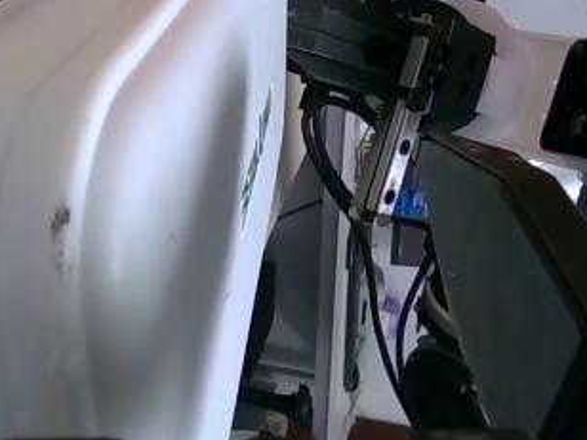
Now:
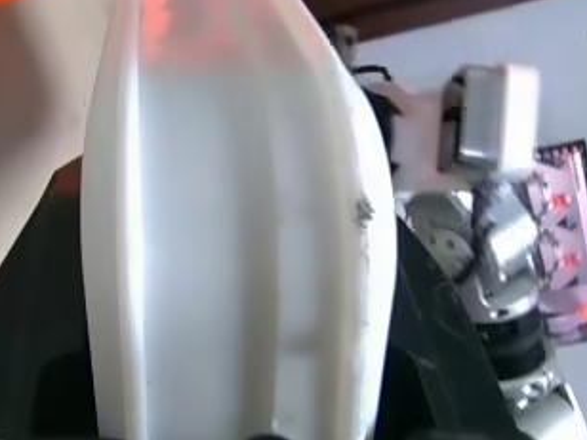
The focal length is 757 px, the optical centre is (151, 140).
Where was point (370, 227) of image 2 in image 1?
moved
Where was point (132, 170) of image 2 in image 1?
moved
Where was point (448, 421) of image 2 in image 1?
on the gripper
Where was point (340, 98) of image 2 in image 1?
moved
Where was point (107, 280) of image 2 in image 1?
moved
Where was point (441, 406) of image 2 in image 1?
on the gripper
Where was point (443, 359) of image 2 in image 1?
on the gripper
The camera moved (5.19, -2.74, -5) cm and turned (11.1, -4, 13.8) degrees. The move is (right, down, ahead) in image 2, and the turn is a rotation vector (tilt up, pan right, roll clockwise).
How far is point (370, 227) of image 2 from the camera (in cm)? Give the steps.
Same point in image 1: it moved, so can't triangulate
Depth by eye ≈ 7.4 cm
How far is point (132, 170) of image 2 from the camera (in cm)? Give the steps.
Same point in image 1: it moved, so can't triangulate
Depth by eye ≈ 7.8 cm
